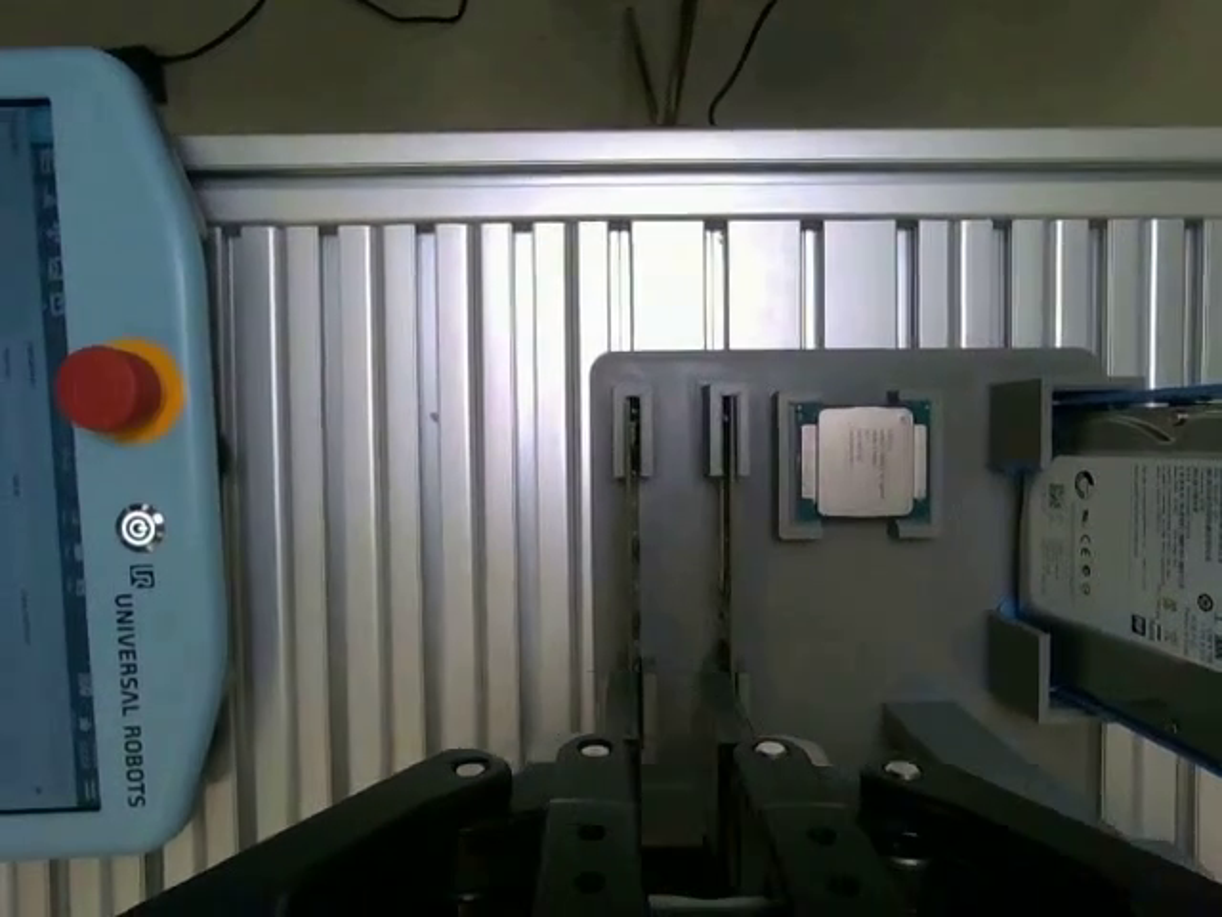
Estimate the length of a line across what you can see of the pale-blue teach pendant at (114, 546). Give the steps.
Physical size ~ 29.3 cm
Endpoints: (114, 58), (114, 854)
Size in the image = 854 - 58 = 796 px
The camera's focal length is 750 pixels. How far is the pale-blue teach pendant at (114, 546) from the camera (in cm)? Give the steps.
Depth = focal length * physical size / size in the image = 750 * 29.3 / 796 = 27.6 cm
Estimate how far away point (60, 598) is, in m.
0.28
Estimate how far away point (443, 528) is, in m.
0.31
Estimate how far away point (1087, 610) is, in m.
0.26
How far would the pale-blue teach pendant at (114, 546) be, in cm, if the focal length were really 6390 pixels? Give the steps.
Depth = focal length * physical size / size in the image = 6390 * 29.3 / 796 = 235.2 cm
